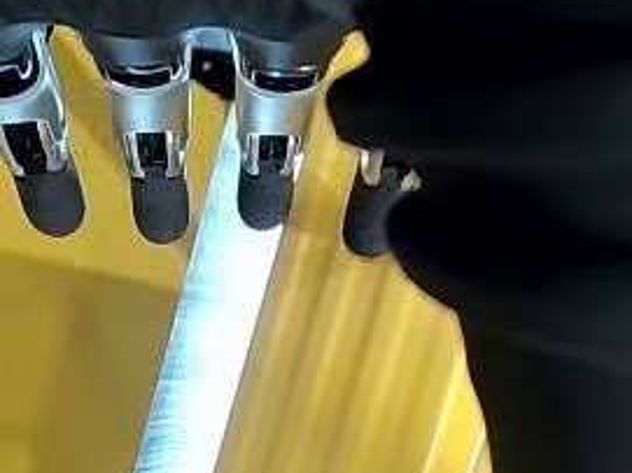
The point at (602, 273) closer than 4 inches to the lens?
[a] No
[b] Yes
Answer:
b
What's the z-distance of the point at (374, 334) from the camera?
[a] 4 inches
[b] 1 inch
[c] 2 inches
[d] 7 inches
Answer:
a
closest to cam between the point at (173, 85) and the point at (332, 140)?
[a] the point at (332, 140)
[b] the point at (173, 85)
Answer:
a
